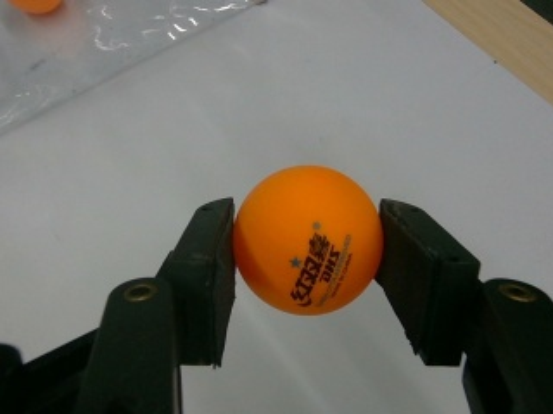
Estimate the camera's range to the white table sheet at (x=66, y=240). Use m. 0.200 meters
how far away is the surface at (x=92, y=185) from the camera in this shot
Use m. 0.212 meters
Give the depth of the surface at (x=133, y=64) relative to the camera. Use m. 0.245 meters
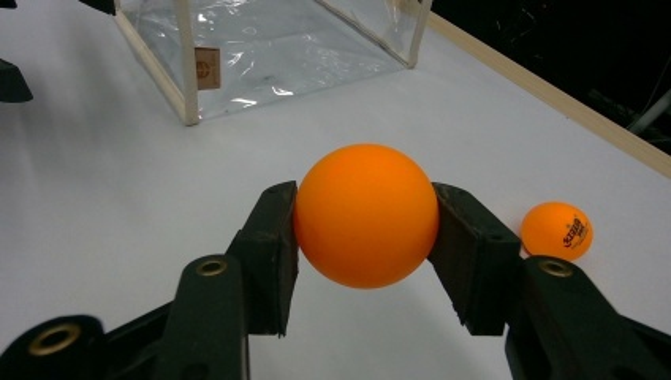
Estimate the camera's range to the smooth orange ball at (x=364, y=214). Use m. 0.077 meters
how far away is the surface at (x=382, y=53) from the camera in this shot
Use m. 0.390 meters
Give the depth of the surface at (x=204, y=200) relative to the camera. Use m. 0.222 meters
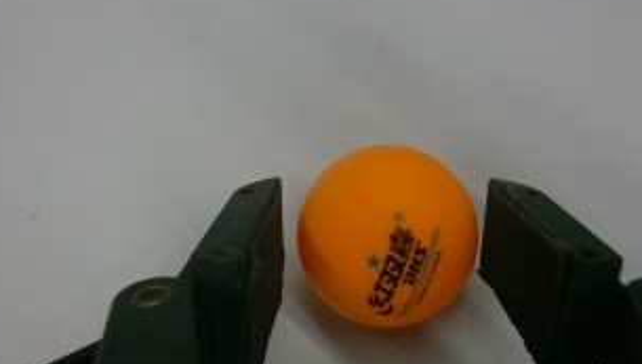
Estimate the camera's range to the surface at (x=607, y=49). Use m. 0.140 meters
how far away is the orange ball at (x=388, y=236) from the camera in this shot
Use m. 0.072 meters
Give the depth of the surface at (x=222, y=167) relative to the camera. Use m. 0.129 meters
